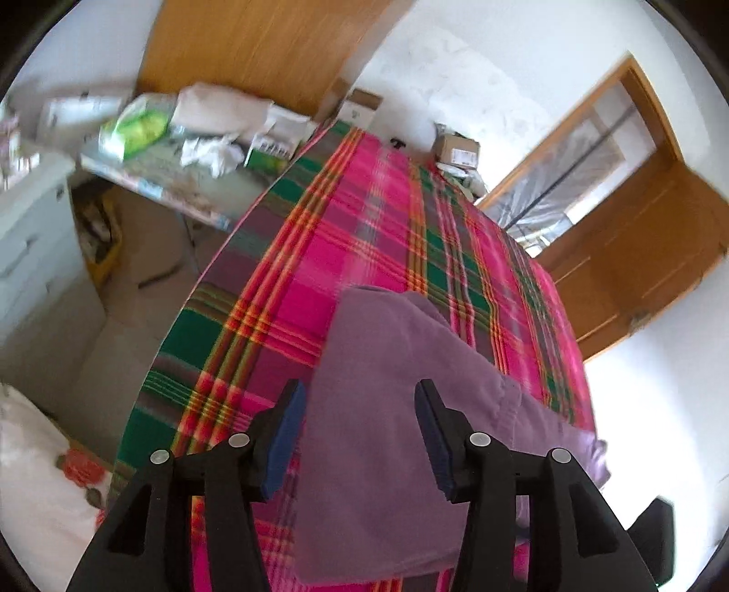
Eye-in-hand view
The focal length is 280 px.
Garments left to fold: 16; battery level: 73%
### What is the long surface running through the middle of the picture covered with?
A plaid cloth

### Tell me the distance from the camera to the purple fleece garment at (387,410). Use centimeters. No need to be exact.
20 centimetres

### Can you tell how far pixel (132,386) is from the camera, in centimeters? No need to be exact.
61 centimetres

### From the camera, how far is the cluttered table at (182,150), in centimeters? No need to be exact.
40 centimetres

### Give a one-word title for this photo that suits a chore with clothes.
Laundry

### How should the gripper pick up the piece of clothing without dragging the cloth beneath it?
Pinch only a raised fold of the garment and lift it straight up slowly.

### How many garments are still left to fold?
There are 16 garments left to fold.

